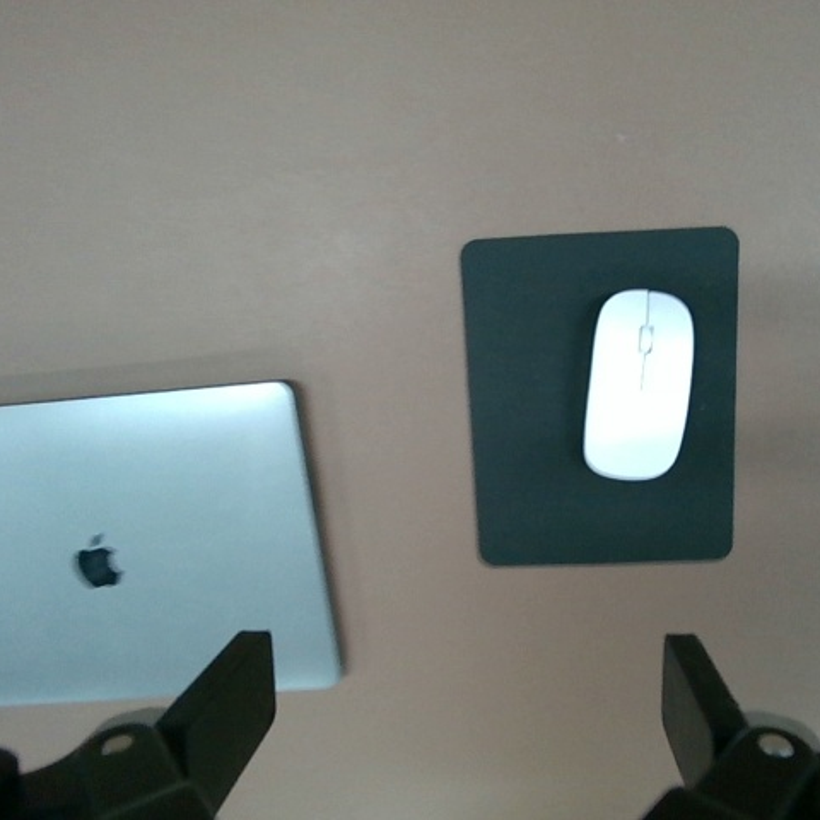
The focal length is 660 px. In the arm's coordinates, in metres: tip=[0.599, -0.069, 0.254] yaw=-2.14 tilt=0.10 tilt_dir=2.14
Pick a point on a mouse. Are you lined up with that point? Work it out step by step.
Mouse: at (643, 349)
Where the gripper would land: (509, 443)
Gap right in the picture ~ 0.078 m
Gap up in the picture ~ 0.060 m
Picture right, in the arm's axes = (cos(yaw), sin(yaw)) = (cos(-2.14), sin(-2.14)) = (-0.539, -0.842)
Picture up, in the arm's axes = (-sin(yaw), cos(yaw)) = (0.842, -0.539)
Move = gap right * picture right + gap up * picture up = 0.078 * (-0.539, -0.842) + 0.060 * (0.842, -0.539) = (0.008, -0.098) m
New position = tip + move = (0.599, -0.069) + (0.008, -0.098) = (0.607, -0.167) m
Distance to move = sqrt(0.008**2 + (-0.098)**2) = 0.098 m
Lined up (within 0.02 m)? 0.098 >= 0.02, so no
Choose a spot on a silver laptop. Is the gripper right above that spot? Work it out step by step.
Silver laptop: at (137, 528)
Where the gripper would land: (509, 443)
Gap right in the picture ~ -0.246 m
Gap up in the picture ~ -0.052 m
Picture right, in the arm's axes = (cos(yaw), sin(yaw)) = (cos(-2.14), sin(-2.14)) = (-0.539, -0.842)
Picture up, in the arm's axes = (-sin(yaw), cos(yaw)) = (0.842, -0.539)
Move = gap right * picture right + gap up * picture up = -0.246 * (-0.539, -0.842) + (-0.052) * (0.842, -0.539) = (0.089, 0.235) m
New position = tip + move = (0.599, -0.069) + (0.089, 0.235) = (0.688, 0.166) m
Distance to move = sqrt(0.089**2 + 0.235**2) = 0.251 m
Lined up (within 0.02 m)? 0.251 >= 0.02, so no
